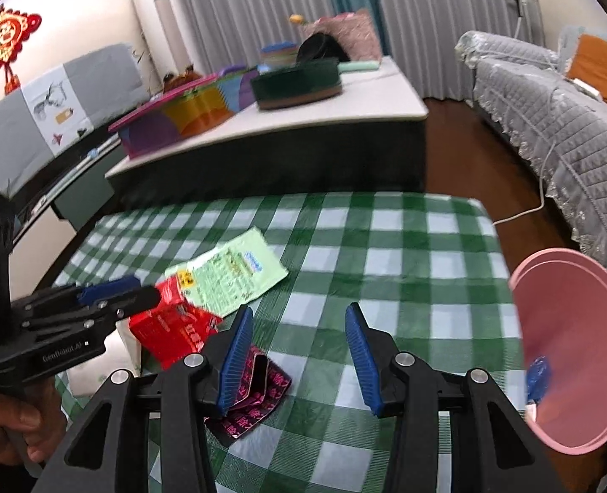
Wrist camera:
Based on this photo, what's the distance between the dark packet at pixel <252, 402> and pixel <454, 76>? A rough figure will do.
Around 2.25 meters.
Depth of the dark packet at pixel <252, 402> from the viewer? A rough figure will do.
Around 0.15 meters.
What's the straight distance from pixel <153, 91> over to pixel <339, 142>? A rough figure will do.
Around 1.99 meters.
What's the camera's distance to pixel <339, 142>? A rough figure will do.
Around 0.27 meters.
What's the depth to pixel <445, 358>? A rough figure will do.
Around 0.15 meters.
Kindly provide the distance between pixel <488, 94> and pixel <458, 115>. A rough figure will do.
Around 0.43 meters.
